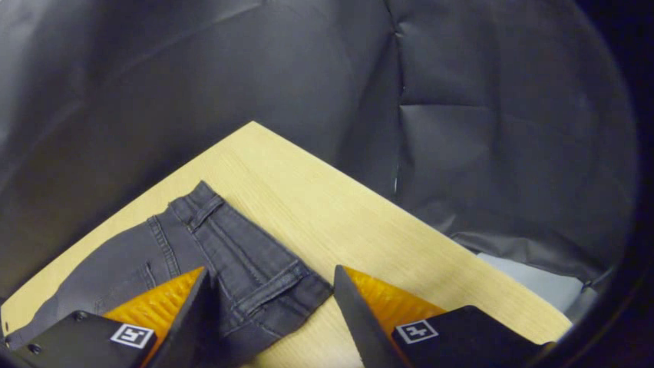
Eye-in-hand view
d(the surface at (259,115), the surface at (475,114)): 54.6 cm.
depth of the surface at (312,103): 45.0 cm.
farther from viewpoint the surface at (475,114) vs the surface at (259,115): The surface at (475,114).
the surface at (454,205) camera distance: 75.4 cm.
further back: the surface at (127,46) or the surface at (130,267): The surface at (127,46).
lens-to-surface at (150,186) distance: 33.1 cm.
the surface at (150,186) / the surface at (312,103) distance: 34.5 cm.
